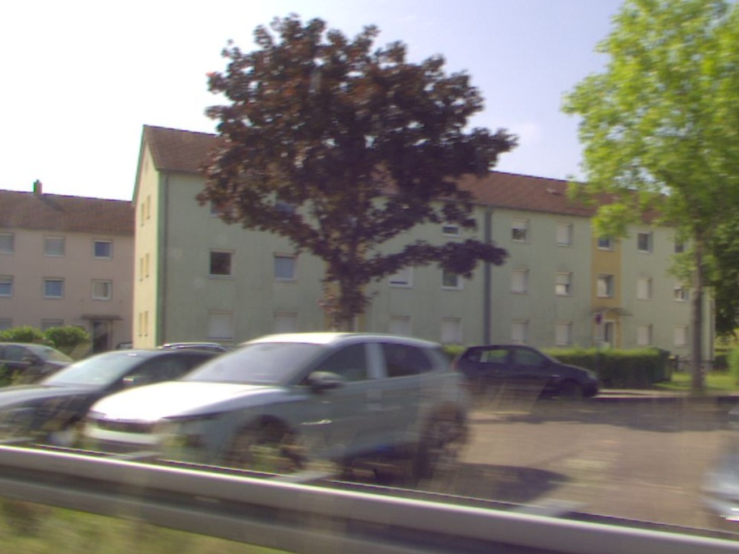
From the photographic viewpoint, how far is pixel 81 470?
14.5 feet

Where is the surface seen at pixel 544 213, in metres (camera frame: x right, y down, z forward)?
(9.50, -3.33, 42.40)

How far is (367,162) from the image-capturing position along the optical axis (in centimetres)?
1957

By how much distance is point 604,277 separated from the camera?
4418 cm

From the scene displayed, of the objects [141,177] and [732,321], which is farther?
[732,321]

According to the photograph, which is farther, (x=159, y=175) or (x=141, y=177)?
(x=141, y=177)

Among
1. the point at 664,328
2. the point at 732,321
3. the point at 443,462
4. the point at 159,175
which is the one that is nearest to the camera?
the point at 443,462

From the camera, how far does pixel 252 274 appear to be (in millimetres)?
36524

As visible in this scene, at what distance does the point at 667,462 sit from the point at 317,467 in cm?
485

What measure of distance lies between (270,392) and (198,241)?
29.3 meters

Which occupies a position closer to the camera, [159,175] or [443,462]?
[443,462]

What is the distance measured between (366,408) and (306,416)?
85 centimetres

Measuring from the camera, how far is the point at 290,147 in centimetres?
2104

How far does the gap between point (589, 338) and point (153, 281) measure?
22.8 m

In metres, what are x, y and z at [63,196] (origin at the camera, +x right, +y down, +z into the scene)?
(-21.17, -5.30, 59.03)

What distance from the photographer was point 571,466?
961 cm

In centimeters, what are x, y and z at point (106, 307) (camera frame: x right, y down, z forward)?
(-1727, 205, 5527)

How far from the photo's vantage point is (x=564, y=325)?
140ft

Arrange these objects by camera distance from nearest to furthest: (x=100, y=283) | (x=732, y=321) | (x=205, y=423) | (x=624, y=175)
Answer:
1. (x=205, y=423)
2. (x=624, y=175)
3. (x=732, y=321)
4. (x=100, y=283)

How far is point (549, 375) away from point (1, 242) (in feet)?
145

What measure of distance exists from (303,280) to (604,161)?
2145cm

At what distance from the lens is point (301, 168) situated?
1797 cm

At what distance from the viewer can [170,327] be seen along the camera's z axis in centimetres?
3507
